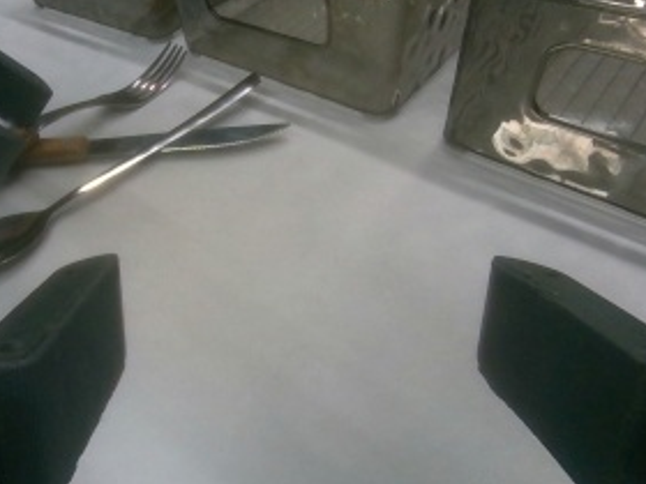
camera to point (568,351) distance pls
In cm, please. 8.2
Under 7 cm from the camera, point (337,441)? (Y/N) N
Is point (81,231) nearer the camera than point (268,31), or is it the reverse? point (81,231)
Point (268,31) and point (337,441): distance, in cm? 20.7
